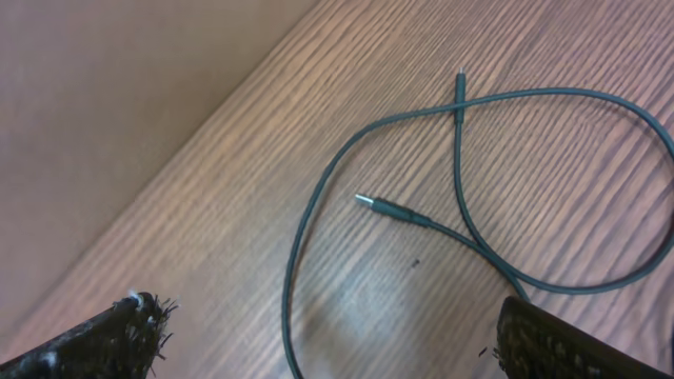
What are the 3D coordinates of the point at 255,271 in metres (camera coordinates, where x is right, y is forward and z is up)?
(-0.053, 0.230, -0.056)

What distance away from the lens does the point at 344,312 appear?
0.210 meters

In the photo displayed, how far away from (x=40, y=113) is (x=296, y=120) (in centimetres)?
15.3

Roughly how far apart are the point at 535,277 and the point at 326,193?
0.450 feet

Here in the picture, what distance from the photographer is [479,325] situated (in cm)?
19.4

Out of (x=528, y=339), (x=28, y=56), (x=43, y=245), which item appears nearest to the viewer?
(x=528, y=339)

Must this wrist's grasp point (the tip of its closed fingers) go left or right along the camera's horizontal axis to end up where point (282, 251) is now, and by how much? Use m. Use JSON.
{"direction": "left", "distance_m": 0.035}

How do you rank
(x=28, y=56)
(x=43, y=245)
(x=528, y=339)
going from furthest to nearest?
(x=43, y=245) → (x=28, y=56) → (x=528, y=339)

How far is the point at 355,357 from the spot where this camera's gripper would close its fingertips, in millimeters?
125

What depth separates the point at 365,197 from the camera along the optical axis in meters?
0.228

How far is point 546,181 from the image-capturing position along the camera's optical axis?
212 mm

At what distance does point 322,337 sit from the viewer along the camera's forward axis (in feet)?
0.683

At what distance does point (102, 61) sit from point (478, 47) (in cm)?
24.9

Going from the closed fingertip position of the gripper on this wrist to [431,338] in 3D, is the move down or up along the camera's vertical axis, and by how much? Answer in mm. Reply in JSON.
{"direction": "down", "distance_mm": 52}

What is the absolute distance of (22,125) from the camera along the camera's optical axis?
0.183 meters

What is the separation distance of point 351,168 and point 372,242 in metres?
0.054

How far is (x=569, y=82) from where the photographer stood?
229 mm

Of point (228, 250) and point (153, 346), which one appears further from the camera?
point (228, 250)

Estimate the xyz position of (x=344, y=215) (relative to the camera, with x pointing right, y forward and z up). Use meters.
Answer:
(0.007, 0.230, -0.019)

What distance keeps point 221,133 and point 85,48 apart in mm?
103

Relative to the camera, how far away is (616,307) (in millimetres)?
184

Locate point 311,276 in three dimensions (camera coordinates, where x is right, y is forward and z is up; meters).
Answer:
(-0.015, 0.221, -0.058)

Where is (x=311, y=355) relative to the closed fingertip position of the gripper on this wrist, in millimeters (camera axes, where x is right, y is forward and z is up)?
(-14, 111, -67)

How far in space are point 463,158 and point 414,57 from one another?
9.0 cm

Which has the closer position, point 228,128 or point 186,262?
point 186,262

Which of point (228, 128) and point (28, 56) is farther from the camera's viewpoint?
point (228, 128)

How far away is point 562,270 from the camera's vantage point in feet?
0.638
